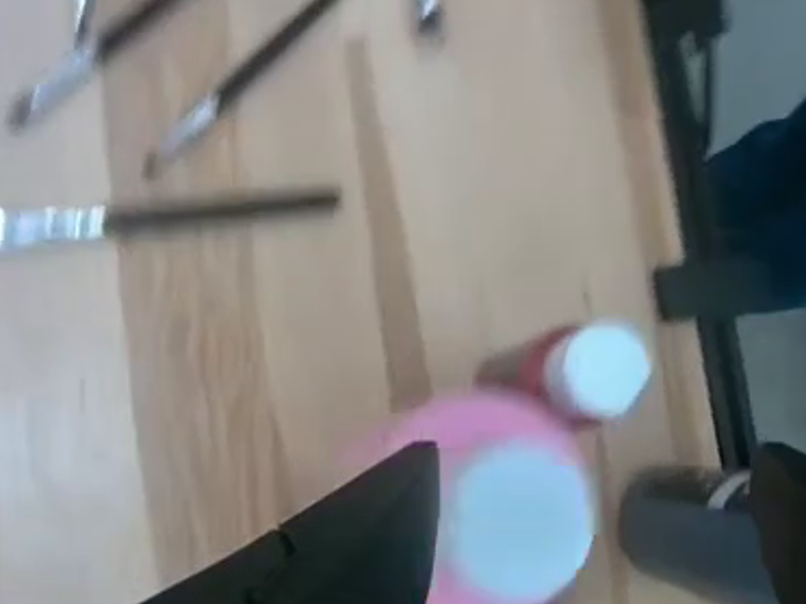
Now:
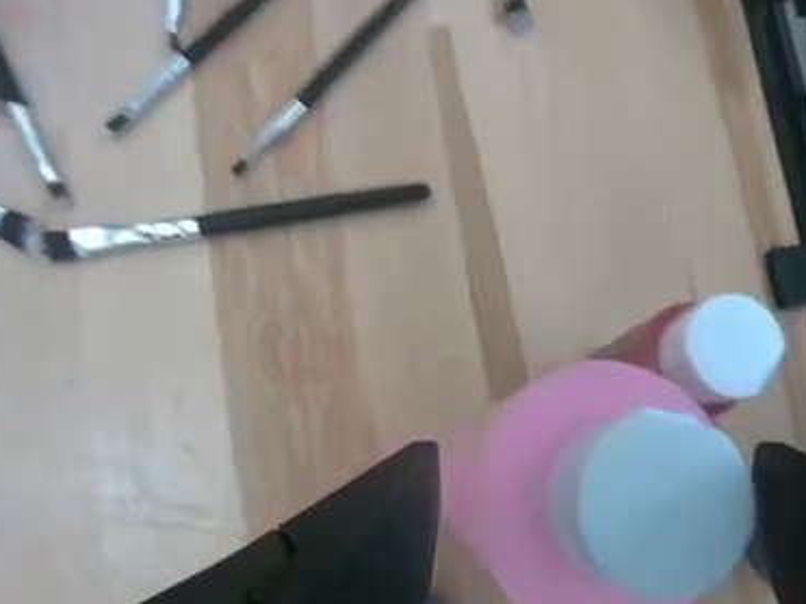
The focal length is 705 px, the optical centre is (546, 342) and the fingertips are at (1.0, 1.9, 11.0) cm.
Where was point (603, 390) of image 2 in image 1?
[485, 421]
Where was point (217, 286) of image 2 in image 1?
[124, 284]
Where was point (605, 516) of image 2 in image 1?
[478, 537]
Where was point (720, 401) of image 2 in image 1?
[591, 418]
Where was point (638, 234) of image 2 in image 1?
[537, 247]
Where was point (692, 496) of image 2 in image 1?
[547, 512]
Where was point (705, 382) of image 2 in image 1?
[579, 401]
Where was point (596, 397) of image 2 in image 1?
[480, 427]
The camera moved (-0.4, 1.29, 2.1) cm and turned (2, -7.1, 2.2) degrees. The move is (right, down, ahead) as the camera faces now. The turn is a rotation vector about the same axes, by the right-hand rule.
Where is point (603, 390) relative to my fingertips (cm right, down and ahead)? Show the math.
Match in image 1: (485, 421)
Lens distortion: small
Corrected for the turn = (485, 421) rotated by (-2, 7.1, -2.2) degrees = (576, 446)
Disparity in y = 446 - 390 = 56 px
Pixels from centre = 446 - 342 = 104 px
Depth = (focal length · move down - pixels from centre · move ahead) / disparity = (705 · 1.29 - 104 · 2.1) / 56 = (909.45 - 218.4) / 56 = 691.05 / 56 = 12.3 cm
Right of the camera = (x - centre x) · depth / focal length = (603 - 546) · 12.3 / 705 = 1.0 cm
Down from the camera = (y - centre y) · depth / focal length = (390 - 342) · 12.3 / 705 = 0.8 cm
From the fingertips = (right, down, depth) - fingertips = (1.0, 0.8, 12.3) - (1.0, 1.9, 11.0) = (0.0, -1.1, 1.3) cm
If I closed now, would that point be between the fingertips? no
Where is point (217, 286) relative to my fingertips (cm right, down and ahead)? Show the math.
Match in image 1: (124, 284)
Lens distortion: small
Corrected for the turn = (124, 284) rotated by (-2, 7.1, -2.2) degrees = (234, 325)
Disparity in y = 325 - 286 = 39 px
Pixels from centre = 325 - 342 = -17 px
Depth = (focal length · move down - pixels from centre · move ahead) / disparity = (705 · 1.29 - (-17) · 2.1) / 39 = (909.45 - (-35.7)) / 39 = 945.15 / 39 = 24.2 cm
Right of the camera = (x - centre x) · depth / focal length = (217 - 546) · 24.2 / 705 = -11.3 cm
Down from the camera = (y - centre y) · depth / focal length = (286 - 342) · 24.2 / 705 = -1.9 cm
From the fingertips = (right, down, depth) - fingertips = (-11.3, -1.9, 24.2) - (1.0, 1.9, 11.0) = (-12.3, -3.8, 13.2) cm
If I closed now, would that point be between the fingertips? no
